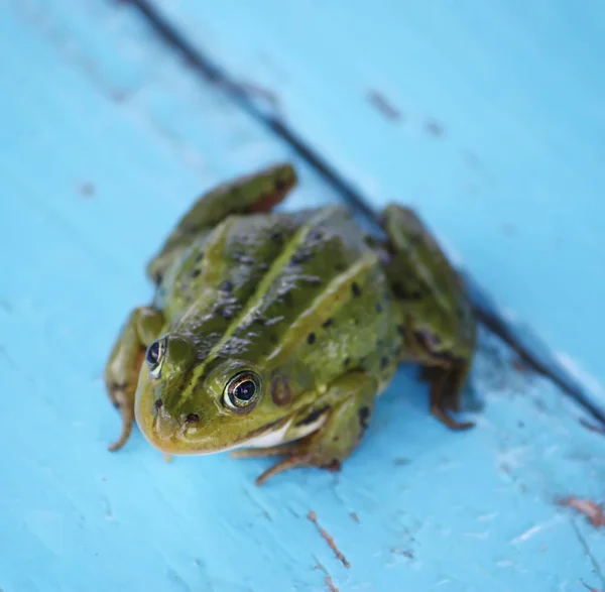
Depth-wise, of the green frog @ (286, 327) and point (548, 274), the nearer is the green frog @ (286, 327).
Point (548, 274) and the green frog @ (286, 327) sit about 0.065 m from each other.
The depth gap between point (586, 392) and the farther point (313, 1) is 0.046 m.
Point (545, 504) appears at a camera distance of 0.162 m.
